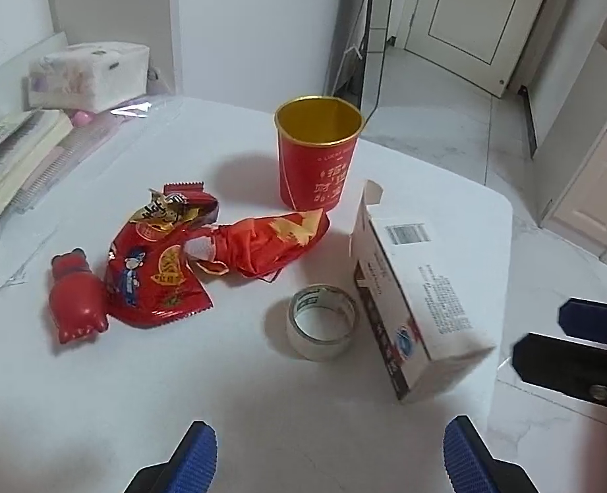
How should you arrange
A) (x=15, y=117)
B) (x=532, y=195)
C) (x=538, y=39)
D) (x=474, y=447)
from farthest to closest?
(x=538, y=39) → (x=532, y=195) → (x=15, y=117) → (x=474, y=447)

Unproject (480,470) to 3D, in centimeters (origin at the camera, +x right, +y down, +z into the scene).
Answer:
(4.2, 5.1, 7.8)

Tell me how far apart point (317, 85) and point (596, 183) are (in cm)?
117.9

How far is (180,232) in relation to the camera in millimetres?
253

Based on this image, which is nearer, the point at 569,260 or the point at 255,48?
the point at 255,48

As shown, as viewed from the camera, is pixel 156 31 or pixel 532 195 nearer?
pixel 156 31

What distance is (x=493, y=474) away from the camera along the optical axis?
0.07 metres

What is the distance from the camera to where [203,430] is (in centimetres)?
10.3

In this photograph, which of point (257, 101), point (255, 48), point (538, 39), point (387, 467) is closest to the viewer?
point (387, 467)

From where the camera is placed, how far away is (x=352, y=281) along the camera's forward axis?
11.60 inches

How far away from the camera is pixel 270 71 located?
3.775 ft

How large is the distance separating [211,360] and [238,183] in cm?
17.1

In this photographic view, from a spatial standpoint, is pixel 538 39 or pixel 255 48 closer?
pixel 255 48

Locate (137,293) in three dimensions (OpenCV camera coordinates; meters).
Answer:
(-0.107, 0.027, 0.245)

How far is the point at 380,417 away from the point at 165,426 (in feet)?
0.43

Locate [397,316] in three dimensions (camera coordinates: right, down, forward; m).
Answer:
(0.054, 0.040, 0.227)

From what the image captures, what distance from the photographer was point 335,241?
31.9 cm

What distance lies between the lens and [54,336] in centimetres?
24.6

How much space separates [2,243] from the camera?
0.30 m

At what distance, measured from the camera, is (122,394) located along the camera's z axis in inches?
8.82

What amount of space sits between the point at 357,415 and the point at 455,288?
97mm

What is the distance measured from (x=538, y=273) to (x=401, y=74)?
5.247 feet

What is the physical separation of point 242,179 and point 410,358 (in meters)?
0.22
